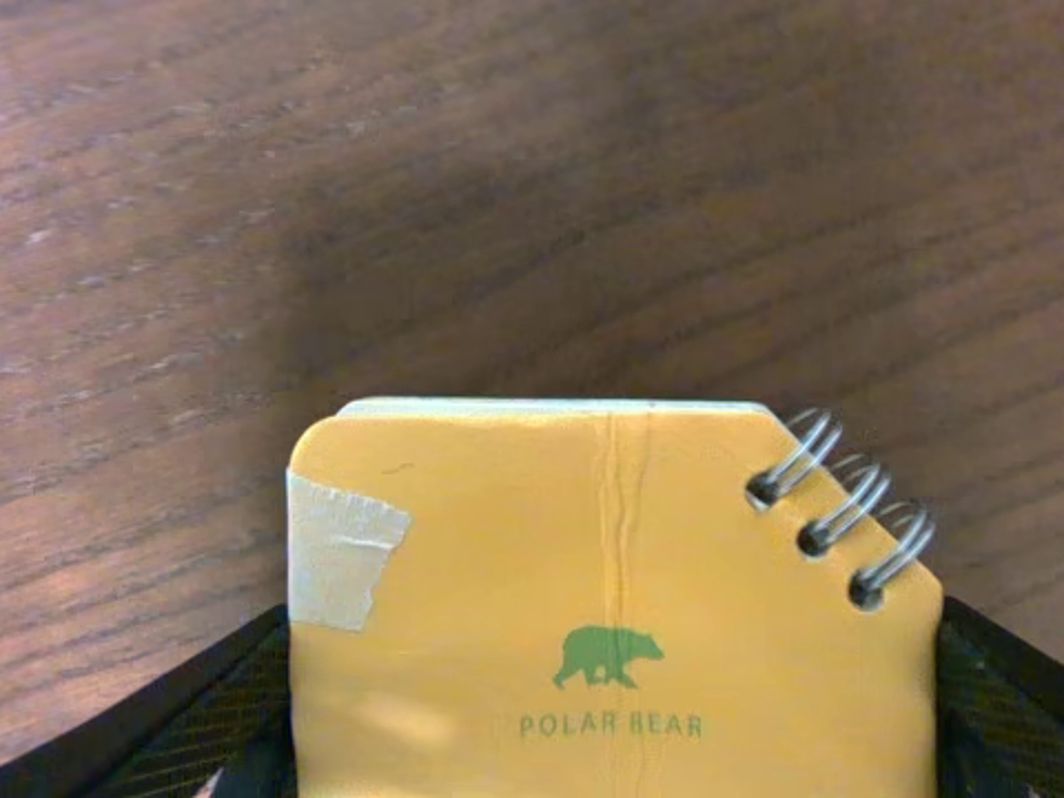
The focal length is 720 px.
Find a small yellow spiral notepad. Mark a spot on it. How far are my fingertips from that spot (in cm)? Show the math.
Where the fingertips would meet: pixel (621, 660), depth ≈ 9.5 cm
Small yellow spiral notepad: pixel (577, 635), depth ≈ 8.3 cm
Ahead = object depth - fingertip depth = 8.3 - 9.5 = -1.2 cm
Right of the fingertips ≈ -0.5 cm
Down from the fingertips ≈ -0.7 cm
Total distance = √(ahead² + right² + down²) = √((-1.2)² + (-0.5)² + (-0.7)²) = 1.5 cm
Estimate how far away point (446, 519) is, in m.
0.084
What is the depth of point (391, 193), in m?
0.102
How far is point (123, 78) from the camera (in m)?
0.100
